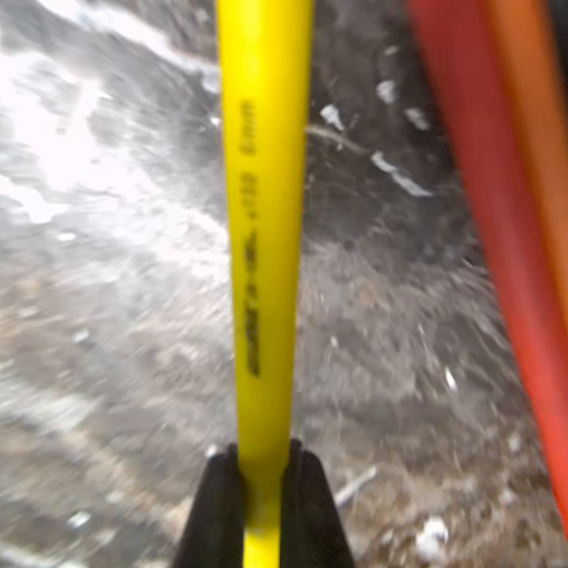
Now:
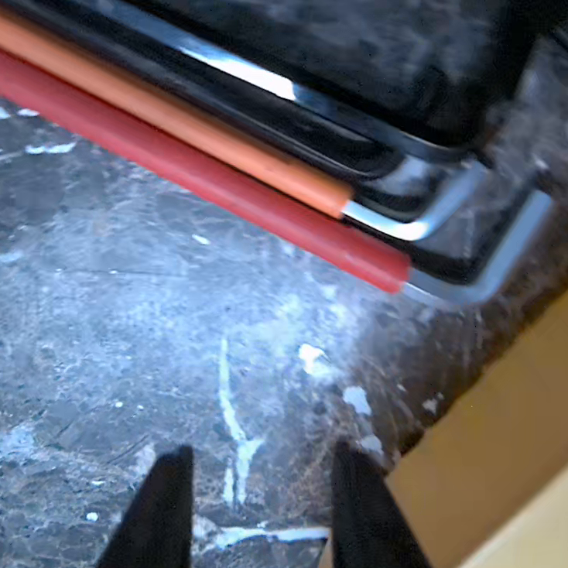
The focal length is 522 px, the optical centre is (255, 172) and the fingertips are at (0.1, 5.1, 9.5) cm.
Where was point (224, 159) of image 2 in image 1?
out of view
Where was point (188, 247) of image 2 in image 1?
[431, 376]
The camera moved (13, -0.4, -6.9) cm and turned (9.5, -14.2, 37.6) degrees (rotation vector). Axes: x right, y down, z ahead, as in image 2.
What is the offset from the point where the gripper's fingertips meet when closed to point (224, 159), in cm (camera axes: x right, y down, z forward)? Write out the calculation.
Match in image 1: out of view, so can't triangulate
Depth by eye ≈ 16.9 cm
Right of the camera = (x − centre x) × depth ÷ focal length = (224 − 255) × 16.9 ÷ 522 = -1.0 cm
Down from the camera = (y − centre y) × depth ÷ focal length = (159 − 172) × 16.9 ÷ 522 = -0.4 cm
From the fingertips = (right, down, depth) − fingertips = (-1.0, -0.4, 16.9) − (0.1, 5.1, 9.5) = (-1.1, -5.5, 7.4) cm
Between the fingers? no
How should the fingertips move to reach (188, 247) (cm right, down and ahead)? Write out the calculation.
Match in image 1: (431, 376)
Lens distortion: small
With the camera's turn undone = (431, 376) rotated by (-9.5, 14.2, -37.6) degrees = (748, 282)
Shift in x = 748 − 188 = 560 px
Pixels from centre = 748 − 255 = 493 px
Depth = (focal length × move right − pixels from centre × move ahead) ÷ shift = (522 × 13 − 493 × (-6.9)) ÷ 560 = (6786 − (-3401.7)) ÷ 560 = 10187.7 ÷ 560 = 18.2 cm
Right of the camera ≈ -2.3 cm
Down from the camera ≈ 2.4 cm
From the fingertips = (right, down, depth) − fingertips = (-2.3, 2.4, 18.2) − (0.1, 5.1, 9.5) = (-2.4, -2.7, 8.7) cm
Between the fingers? no
